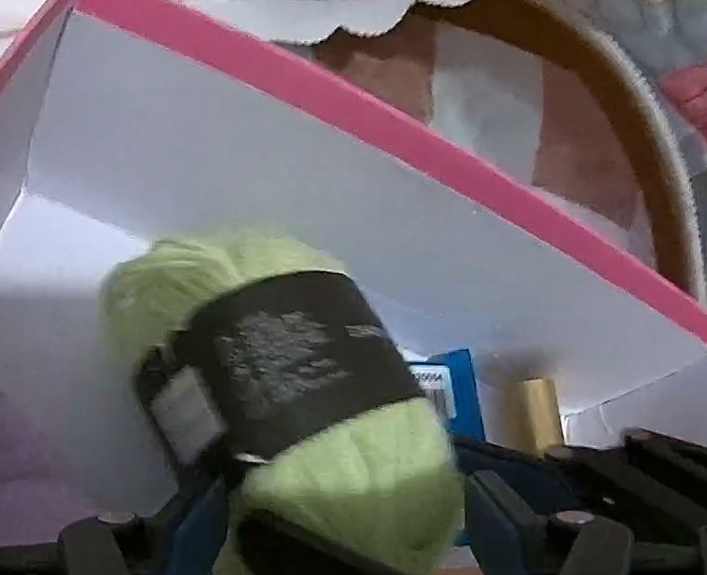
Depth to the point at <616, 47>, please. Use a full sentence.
From the viewpoint of this photo, the point at <616, 47> is 24.4 cm away.
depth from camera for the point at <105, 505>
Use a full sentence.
From the lens, the point at <105, 505> is about 20.4 cm away.
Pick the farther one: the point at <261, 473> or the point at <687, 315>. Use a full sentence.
Between the point at <687, 315> and the point at <261, 473>, the one that lies farther from the camera is the point at <687, 315>.
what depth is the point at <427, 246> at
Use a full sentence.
The z-distance from the camera to the point at <427, 246> is 23.8 cm.
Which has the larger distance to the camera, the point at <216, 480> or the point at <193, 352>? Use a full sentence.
Depth comparison of the point at <216, 480> and the point at <193, 352>: the farther is the point at <193, 352>.
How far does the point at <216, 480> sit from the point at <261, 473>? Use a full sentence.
The vector from the point at <261, 473> to the point at <216, 480> has a length of 1.9 cm.
